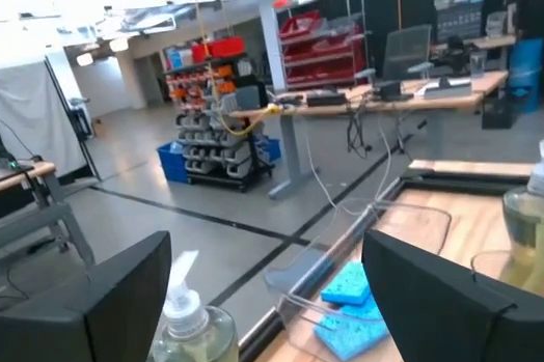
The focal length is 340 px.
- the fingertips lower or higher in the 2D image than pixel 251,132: lower
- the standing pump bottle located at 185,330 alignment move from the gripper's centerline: left: 1.8 inches and down: 4.3 inches
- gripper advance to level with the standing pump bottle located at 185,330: 3.2 inches
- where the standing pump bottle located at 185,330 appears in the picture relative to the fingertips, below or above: below
